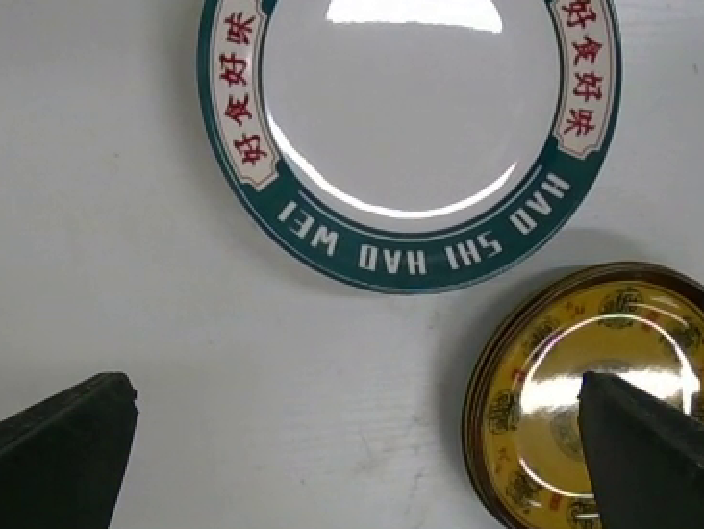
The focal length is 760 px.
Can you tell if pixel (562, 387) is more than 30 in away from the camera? Nope.
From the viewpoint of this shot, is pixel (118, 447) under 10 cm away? Nope.
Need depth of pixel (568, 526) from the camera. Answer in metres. Somewhere near 0.369 m.
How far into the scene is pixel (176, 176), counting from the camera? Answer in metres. The camera is 0.323 m from pixel (176, 176).
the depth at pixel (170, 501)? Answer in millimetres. Maybe 346 mm.
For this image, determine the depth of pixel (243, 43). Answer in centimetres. The depth is 30.1 cm.
